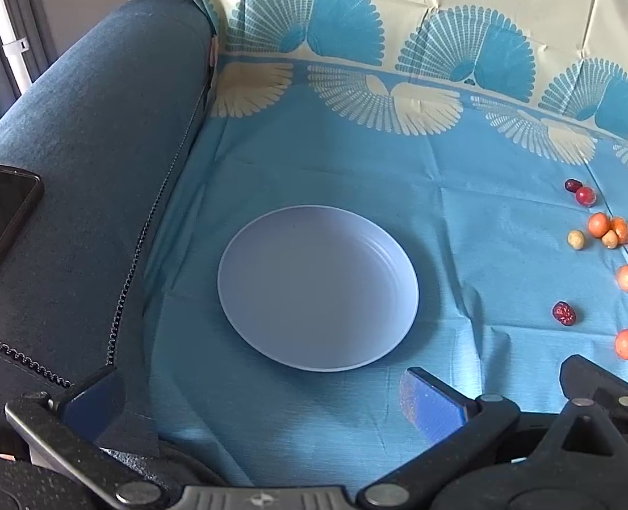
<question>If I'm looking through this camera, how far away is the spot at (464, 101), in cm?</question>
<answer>68.2cm</answer>
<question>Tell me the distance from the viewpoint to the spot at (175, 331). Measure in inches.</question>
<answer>14.2in</answer>
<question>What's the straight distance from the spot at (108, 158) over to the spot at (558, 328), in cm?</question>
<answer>50.3cm</answer>
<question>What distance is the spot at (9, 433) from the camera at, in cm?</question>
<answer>7.3cm</answer>
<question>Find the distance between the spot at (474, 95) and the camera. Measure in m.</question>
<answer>0.689m</answer>
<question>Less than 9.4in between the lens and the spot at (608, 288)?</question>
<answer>no</answer>
